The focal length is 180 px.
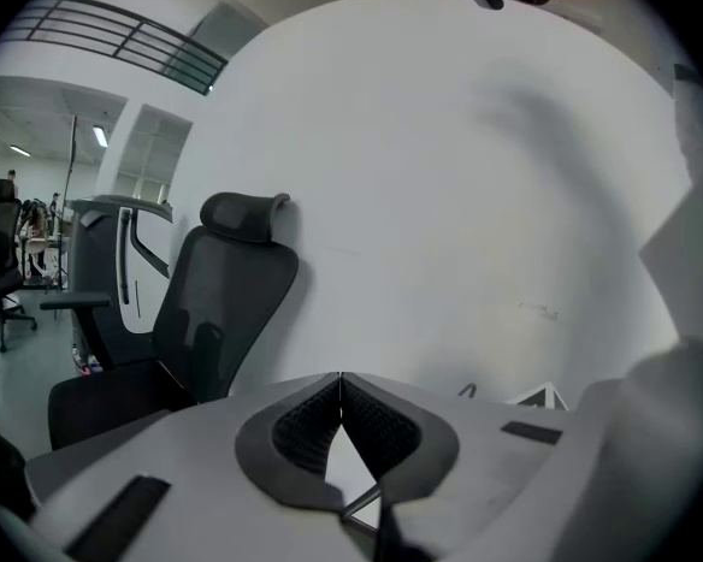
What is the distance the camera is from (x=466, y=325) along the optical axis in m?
0.310

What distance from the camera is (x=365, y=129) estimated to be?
15.40 inches

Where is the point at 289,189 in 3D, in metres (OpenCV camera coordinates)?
(-0.179, -0.271, 0.484)

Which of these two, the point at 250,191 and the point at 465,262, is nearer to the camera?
the point at 465,262

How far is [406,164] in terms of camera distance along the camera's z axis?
1.170ft

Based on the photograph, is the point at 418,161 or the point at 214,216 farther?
the point at 214,216

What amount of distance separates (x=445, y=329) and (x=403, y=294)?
0.351ft

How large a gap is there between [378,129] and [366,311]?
445mm

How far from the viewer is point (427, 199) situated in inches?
13.45

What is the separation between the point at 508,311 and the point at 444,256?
15.9cm

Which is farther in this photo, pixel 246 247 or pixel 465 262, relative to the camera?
pixel 246 247

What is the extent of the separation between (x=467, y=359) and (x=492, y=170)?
378mm

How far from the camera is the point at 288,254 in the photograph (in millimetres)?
410

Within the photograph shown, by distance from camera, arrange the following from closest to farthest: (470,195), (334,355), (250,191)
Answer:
1. (470,195)
2. (334,355)
3. (250,191)

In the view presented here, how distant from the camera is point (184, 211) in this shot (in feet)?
2.631

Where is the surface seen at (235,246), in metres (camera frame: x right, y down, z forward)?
(-0.309, -0.095, 0.428)

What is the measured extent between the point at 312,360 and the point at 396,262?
0.318 metres

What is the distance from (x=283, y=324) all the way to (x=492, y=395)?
1.715 ft

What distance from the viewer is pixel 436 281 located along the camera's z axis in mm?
336

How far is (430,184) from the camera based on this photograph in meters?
0.339

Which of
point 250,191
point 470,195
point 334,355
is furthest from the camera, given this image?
point 250,191

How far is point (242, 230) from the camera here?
0.417 metres

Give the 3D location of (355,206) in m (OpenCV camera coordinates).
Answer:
(0.011, -0.173, 0.404)
